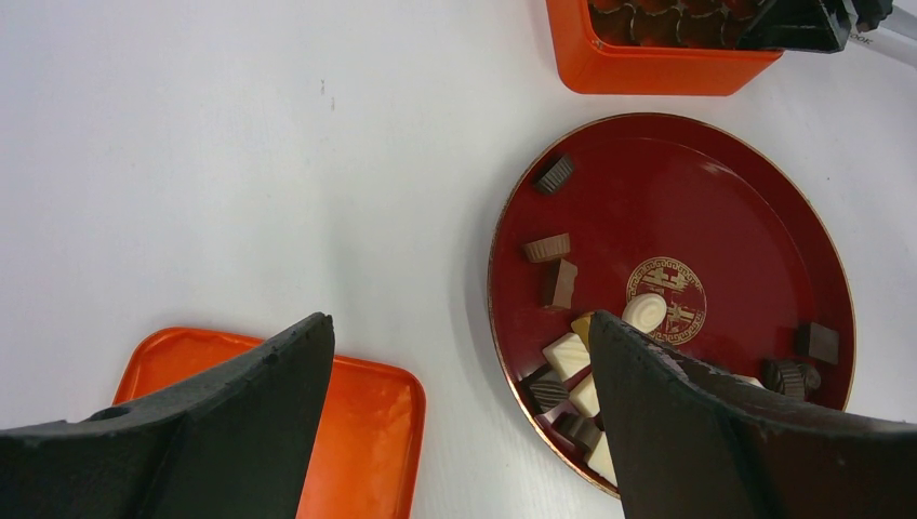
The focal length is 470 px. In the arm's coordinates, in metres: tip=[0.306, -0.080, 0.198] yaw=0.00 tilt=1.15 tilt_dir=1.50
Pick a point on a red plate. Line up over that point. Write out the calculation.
Red plate: at (695, 227)
Where the gripper would land: (420, 356)
Gap right in the picture: about 0.227 m
Gap up in the picture: about 0.107 m
Picture right, in the arm's axes = (cos(yaw), sin(yaw)) = (cos(0.00), sin(0.00)) = (1.000, 0.000)
Picture up, in the arm's axes = (-sin(yaw), cos(yaw)) = (0.000, 1.000)
Move = gap right * picture right + gap up * picture up = 0.227 * (1.000, 0.000) + 0.107 * (0.000, 1.000) = (0.227, 0.107) m
New position = tip + move = (0.306, -0.080) + (0.227, 0.107) = (0.533, 0.027) m
Length of the move = sqrt(0.227^2 + 0.107^2) = 0.251 m
Lined up before moving (within 0.02 m)? 0.251 >= 0.02, so no
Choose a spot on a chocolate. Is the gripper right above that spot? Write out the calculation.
Chocolate: at (816, 337)
Where the gripper would land: (420, 356)
Gap right in the picture: about 0.312 m
Gap up in the picture: about 0.014 m
Picture right, in the arm's axes = (cos(yaw), sin(yaw)) = (cos(0.00), sin(0.00)) = (1.000, 0.000)
Picture up, in the arm's axes = (-sin(yaw), cos(yaw)) = (0.000, 1.000)
Move = gap right * picture right + gap up * picture up = 0.312 * (1.000, 0.000) + 0.014 * (0.000, 1.000) = (0.312, 0.014) m
New position = tip + move = (0.306, -0.080) + (0.312, 0.014) = (0.618, -0.066) m
Length of the move = sqrt(0.312^2 + 0.014^2) = 0.312 m
Lined up (within 0.02 m)? 0.312 >= 0.02, so no
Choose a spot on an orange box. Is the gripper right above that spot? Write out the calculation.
Orange box: at (600, 67)
Where the gripper would land: (420, 356)
Gap right in the picture: about 0.136 m
Gap up in the picture: about 0.224 m
Picture right, in the arm's axes = (cos(yaw), sin(yaw)) = (cos(0.00), sin(0.00)) = (1.000, 0.000)
Picture up, in the arm's axes = (-sin(yaw), cos(yaw)) = (0.000, 1.000)
Move = gap right * picture right + gap up * picture up = 0.136 * (1.000, 0.000) + 0.224 * (0.000, 1.000) = (0.136, 0.224) m
New position = tip + move = (0.306, -0.080) + (0.136, 0.224) = (0.442, 0.144) m
Length of the move = sqrt(0.136^2 + 0.224^2) = 0.262 m
Lined up (within 0.02 m)? 0.262 >= 0.02, so no
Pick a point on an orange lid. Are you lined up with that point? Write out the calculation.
Orange lid: at (361, 476)
Where the gripper would land: (420, 356)
Gap right in the picture: about -0.037 m
Gap up in the picture: about -0.076 m
Picture right, in the arm's axes = (cos(yaw), sin(yaw)) = (cos(0.00), sin(0.00)) = (1.000, 0.000)
Picture up, in the arm's axes = (-sin(yaw), cos(yaw)) = (0.000, 1.000)
Move = gap right * picture right + gap up * picture up = -0.037 * (1.000, 0.000) + (-0.076) * (0.000, 1.000) = (-0.037, -0.076) m
New position = tip + move = (0.306, -0.080) + (-0.037, -0.076) = (0.269, -0.156) m
Length of the move = sqrt((-0.037)^2 + (-0.076)^2) = 0.085 m
Lined up (within 0.02 m)? 0.085 >= 0.02, so no
